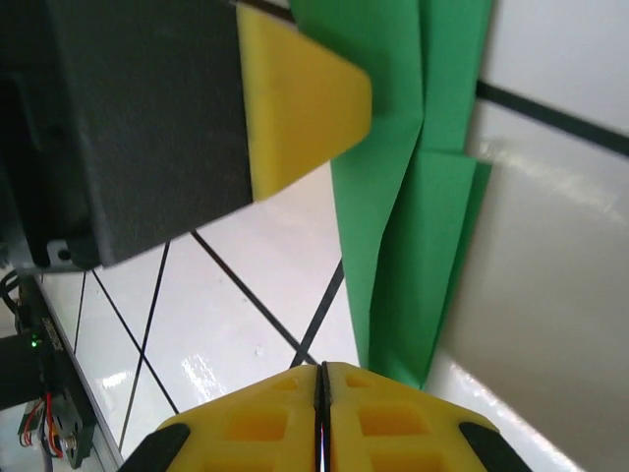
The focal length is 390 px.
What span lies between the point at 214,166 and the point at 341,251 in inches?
2.17

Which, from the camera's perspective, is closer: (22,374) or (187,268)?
(187,268)

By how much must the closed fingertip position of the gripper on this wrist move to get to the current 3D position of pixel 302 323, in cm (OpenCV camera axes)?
(-0.6, -0.5, 4.7)

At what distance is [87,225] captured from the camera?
0.288ft

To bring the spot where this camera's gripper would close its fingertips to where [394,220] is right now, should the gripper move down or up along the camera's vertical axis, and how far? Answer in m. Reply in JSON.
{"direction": "up", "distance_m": 0.040}

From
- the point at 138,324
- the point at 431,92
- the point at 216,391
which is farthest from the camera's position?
the point at 138,324

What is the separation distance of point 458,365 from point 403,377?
0.017 meters

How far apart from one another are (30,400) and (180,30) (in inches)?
15.76

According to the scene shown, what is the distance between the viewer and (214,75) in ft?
0.225

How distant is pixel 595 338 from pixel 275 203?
0.335ft

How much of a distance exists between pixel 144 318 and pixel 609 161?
0.750ft

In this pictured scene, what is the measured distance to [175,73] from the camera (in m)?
0.067

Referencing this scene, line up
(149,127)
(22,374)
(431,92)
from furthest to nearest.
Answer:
(22,374)
(431,92)
(149,127)

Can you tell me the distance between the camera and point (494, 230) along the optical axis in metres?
0.093

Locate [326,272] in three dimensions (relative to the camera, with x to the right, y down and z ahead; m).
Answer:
(0.004, 0.011, 0.130)

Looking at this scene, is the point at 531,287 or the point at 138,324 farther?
the point at 138,324

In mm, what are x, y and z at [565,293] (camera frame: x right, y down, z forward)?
(55, 12, 84)

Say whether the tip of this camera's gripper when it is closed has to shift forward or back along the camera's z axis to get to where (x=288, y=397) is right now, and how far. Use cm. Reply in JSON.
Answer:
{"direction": "back", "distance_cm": 2.2}

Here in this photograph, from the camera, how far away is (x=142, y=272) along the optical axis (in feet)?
0.741

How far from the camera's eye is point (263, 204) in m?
0.148

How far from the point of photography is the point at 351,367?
0.085m

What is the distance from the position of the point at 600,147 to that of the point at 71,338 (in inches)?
15.32

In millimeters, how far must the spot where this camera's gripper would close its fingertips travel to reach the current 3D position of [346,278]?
35

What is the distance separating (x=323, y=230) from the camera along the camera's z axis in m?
0.129

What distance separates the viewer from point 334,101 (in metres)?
0.085

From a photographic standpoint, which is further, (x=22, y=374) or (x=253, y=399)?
(x=22, y=374)

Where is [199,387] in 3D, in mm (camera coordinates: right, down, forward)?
(-58, 74, 194)
